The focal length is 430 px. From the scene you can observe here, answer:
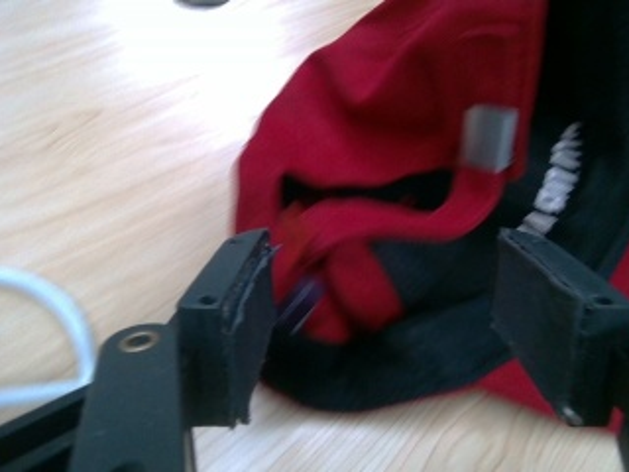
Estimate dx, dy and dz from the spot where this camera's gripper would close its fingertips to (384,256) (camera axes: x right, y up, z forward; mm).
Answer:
(14, -2, 71)

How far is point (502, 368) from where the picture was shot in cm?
16.3

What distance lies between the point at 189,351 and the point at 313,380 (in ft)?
0.34

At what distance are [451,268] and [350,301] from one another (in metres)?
0.05

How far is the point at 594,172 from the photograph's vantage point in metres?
0.17

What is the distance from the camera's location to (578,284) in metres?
0.07

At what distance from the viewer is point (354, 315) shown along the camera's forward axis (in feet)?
0.57

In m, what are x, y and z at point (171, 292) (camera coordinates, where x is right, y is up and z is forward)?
(-0.064, -0.025, 0.197)

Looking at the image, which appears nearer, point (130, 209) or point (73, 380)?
point (73, 380)

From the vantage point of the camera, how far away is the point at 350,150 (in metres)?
0.18

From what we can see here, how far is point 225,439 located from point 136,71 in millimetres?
251

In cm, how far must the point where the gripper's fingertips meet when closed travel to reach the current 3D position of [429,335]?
7.1

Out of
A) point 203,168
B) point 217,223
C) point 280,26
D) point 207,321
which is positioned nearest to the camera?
point 207,321

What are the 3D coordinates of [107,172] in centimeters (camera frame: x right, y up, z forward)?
(-11.4, 3.5, 24.1)

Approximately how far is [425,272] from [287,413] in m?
0.08

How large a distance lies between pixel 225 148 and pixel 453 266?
0.488 feet

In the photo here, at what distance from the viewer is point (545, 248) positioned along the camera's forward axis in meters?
0.09

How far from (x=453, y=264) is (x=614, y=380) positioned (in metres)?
0.12

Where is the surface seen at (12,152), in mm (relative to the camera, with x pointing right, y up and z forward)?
(-170, 47, 247)

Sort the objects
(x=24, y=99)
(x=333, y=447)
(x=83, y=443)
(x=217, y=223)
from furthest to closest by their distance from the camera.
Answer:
1. (x=24, y=99)
2. (x=217, y=223)
3. (x=333, y=447)
4. (x=83, y=443)

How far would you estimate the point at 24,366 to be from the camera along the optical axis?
17.5 cm

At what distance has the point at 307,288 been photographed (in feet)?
0.56

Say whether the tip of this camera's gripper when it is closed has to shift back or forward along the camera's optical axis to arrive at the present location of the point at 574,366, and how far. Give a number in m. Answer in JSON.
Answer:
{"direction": "back", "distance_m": 0.042}

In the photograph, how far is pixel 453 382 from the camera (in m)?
0.16

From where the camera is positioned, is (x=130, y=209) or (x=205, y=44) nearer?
(x=130, y=209)

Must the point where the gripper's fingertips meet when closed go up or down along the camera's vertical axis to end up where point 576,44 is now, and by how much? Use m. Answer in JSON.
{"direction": "up", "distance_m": 0.082}

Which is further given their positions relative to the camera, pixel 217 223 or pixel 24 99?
pixel 24 99
